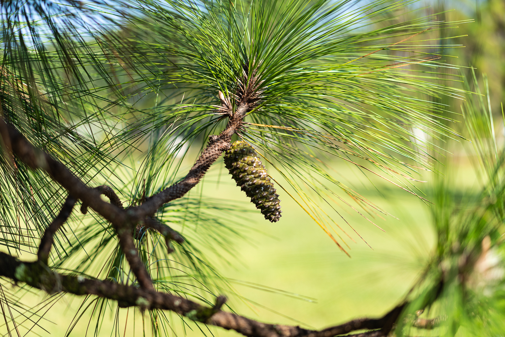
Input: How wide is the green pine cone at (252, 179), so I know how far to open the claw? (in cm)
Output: 3.2
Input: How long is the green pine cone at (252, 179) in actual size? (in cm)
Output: 9.5
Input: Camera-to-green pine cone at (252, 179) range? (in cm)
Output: 44.6
